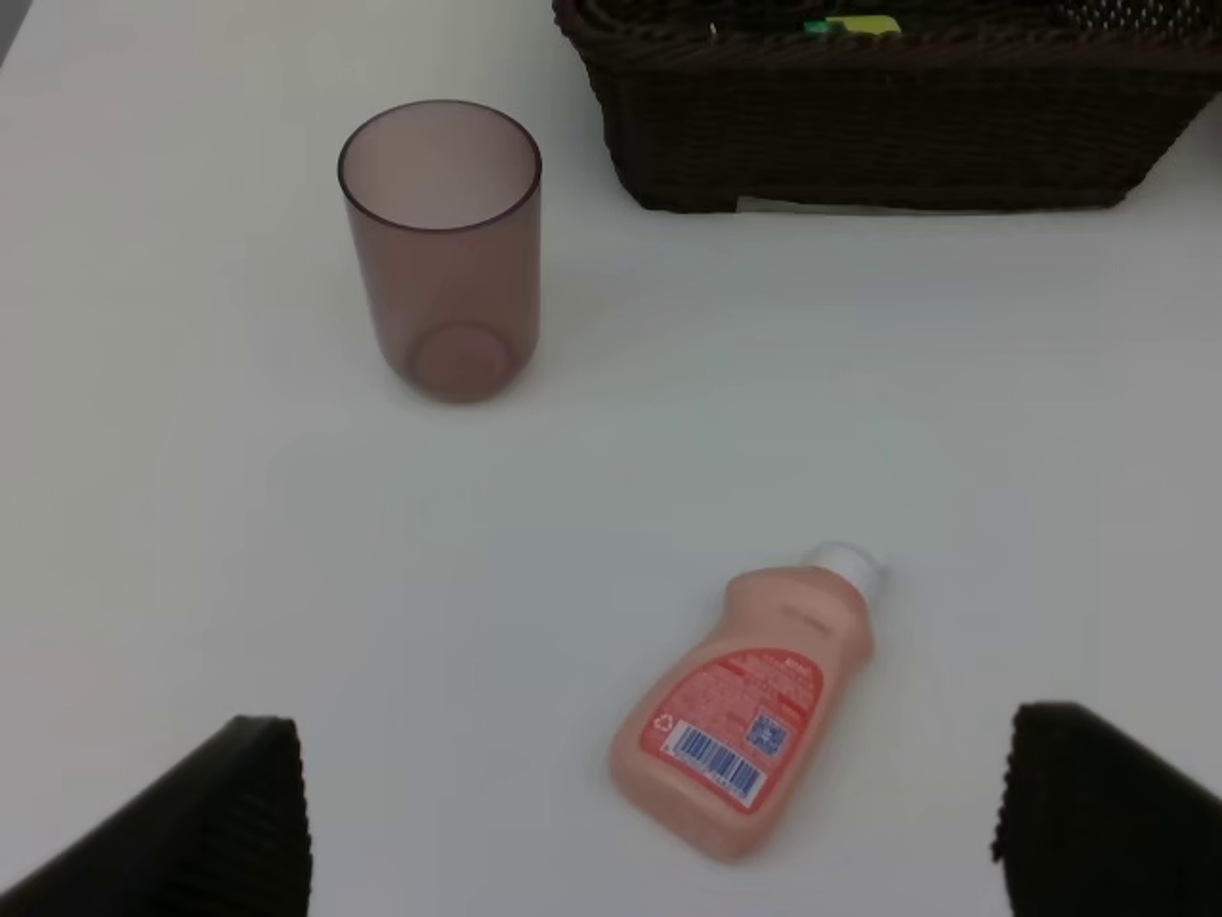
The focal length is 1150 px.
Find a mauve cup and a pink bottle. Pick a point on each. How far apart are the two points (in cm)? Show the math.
Mauve cup: pixel (440, 176), depth: about 43.8 cm
Pink bottle: pixel (715, 749), depth: about 35.4 cm
Gap across the image: about 21.8 cm
Depth gap = 43.8 - 35.4 = 8.4 cm
Total distance = sqrt(gap across the image^2 + depth gap^2) = sqrt(21.8^2 + 8.4^2) = 23.4 cm
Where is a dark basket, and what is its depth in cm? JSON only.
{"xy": [1003, 104], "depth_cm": 47.3}
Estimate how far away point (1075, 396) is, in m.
0.482
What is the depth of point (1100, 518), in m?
0.448
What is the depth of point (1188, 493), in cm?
45.6
